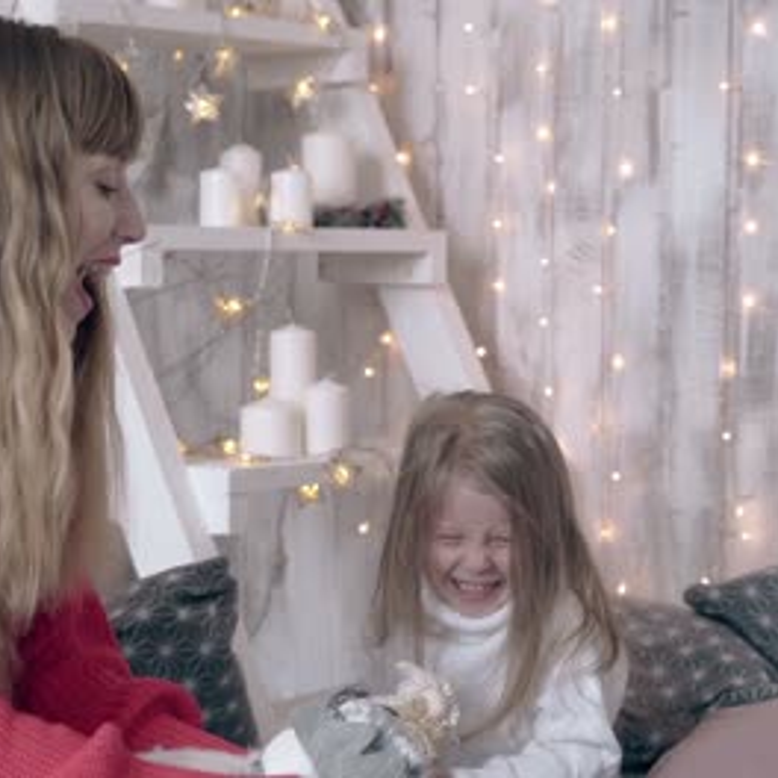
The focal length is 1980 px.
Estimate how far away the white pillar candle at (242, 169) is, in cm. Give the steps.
Edge pixels: (246, 143), (246, 190)
Physical size ≈ 6.9 cm
Apparent size = 190 - 143 = 47 px
Distance from the camera = focal length × physical size / apparent size = 1980 × 6.9 / 47 = 290.7 cm
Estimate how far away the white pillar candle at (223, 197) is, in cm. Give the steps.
Edge pixels: (220, 167), (220, 227)
Physical size ≈ 8.4 cm
Apparent size = 227 - 167 = 60 px
Distance from the camera = focal length × physical size / apparent size = 1980 × 8.4 / 60 = 277.2 cm
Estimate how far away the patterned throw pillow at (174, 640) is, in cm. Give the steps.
Edge pixels: (216, 556), (242, 746)
Physical size ≈ 22.2 cm
Apparent size = √((242 - 216)² + (746 - 556)²) = 192 px
Distance from the camera = focal length × physical size / apparent size = 1980 × 22.2 / 192 = 228.9 cm
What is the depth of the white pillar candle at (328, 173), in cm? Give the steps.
Edge pixels: (328, 130), (328, 207)
Physical size ≈ 11.6 cm
Apparent size = 207 - 130 = 77 px
Distance from the camera = focal length × physical size / apparent size = 1980 × 11.6 / 77 = 298.3 cm
